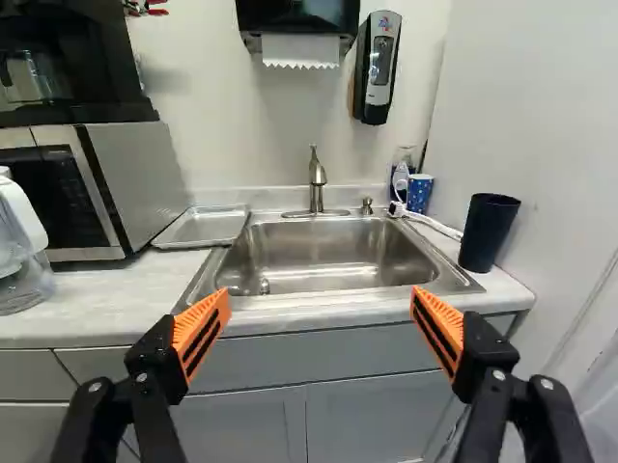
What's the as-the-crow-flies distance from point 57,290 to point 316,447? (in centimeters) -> Approx. 77.4 centimetres.
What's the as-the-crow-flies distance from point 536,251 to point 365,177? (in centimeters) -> Approx. 61.8 centimetres.
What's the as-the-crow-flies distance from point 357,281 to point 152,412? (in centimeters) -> Approx. 78.6 centimetres.
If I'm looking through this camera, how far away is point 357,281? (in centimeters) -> Approx. 84.2 centimetres.
